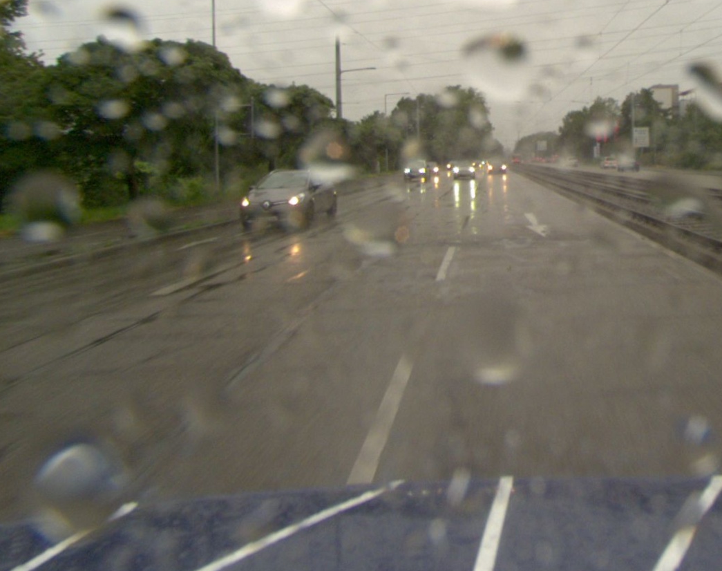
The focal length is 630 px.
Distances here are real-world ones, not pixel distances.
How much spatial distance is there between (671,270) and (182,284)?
7073 mm

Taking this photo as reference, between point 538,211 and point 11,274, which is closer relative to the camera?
point 11,274

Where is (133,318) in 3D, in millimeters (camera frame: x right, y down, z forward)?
(-2443, 285, 8190)

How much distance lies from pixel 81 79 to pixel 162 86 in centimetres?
222

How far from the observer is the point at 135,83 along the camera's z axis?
65.3 ft

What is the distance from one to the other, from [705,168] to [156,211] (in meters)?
55.7

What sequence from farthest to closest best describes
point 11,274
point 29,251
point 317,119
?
point 317,119, point 29,251, point 11,274

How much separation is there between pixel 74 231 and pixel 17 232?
1.55 metres

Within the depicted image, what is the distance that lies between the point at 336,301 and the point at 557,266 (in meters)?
3.47

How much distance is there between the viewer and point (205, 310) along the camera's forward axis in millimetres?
8204

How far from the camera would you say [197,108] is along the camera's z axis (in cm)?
2560

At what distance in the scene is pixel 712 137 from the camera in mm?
57940

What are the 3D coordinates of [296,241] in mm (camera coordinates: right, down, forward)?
(-1258, -1007, 14381)

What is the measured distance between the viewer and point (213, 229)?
17.6m

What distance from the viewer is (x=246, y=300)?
862 cm

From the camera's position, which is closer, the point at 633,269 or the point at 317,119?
the point at 633,269

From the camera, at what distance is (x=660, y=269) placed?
856 cm

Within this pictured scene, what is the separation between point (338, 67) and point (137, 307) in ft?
131

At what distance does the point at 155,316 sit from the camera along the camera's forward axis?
8.21 meters

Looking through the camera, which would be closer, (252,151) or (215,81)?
(215,81)

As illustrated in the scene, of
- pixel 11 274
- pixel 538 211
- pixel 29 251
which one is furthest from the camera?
pixel 538 211

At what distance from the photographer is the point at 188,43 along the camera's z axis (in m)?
21.1

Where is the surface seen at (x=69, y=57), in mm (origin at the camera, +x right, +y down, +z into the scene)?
(-8624, -7095, 20857)
